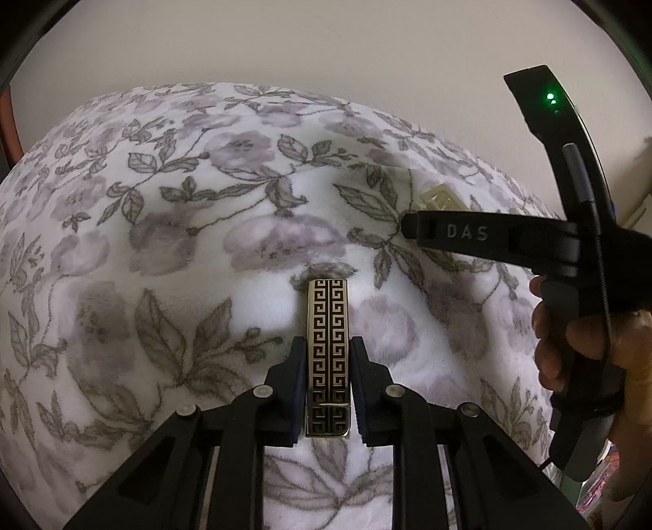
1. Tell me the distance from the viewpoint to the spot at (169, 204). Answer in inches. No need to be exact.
6in.
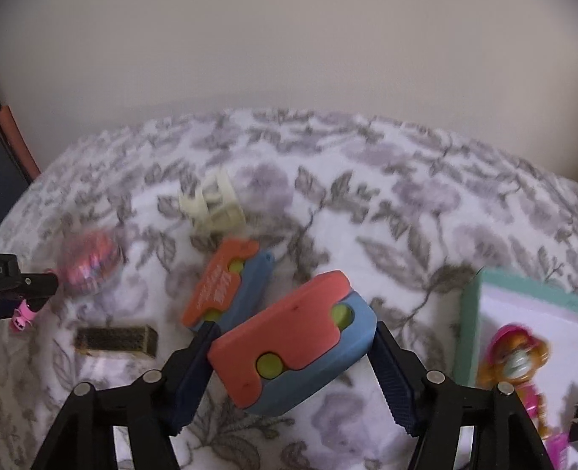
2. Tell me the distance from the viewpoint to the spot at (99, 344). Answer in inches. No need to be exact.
6in.
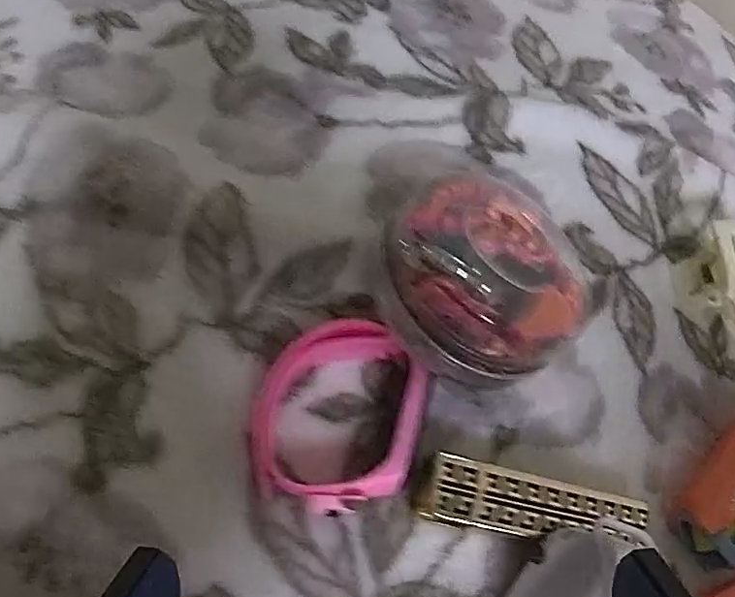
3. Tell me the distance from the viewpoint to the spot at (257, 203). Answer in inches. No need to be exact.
8in.
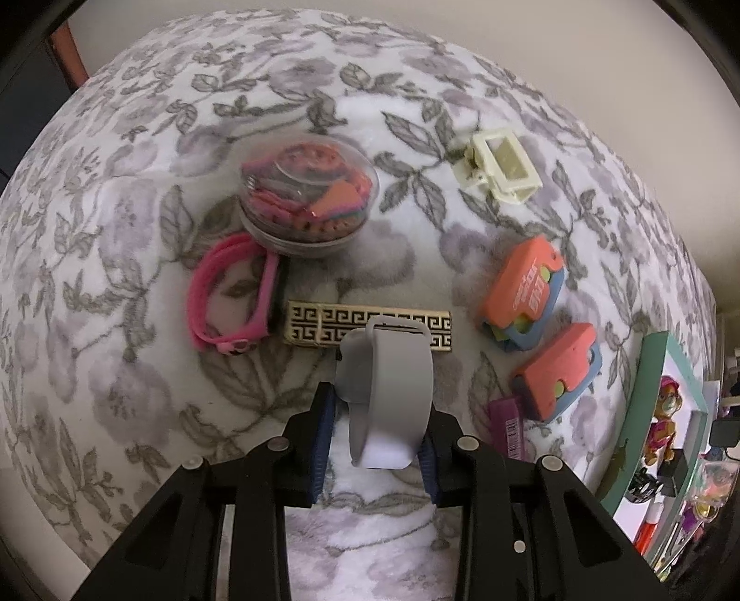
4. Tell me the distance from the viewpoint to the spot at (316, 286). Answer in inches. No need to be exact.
6in.
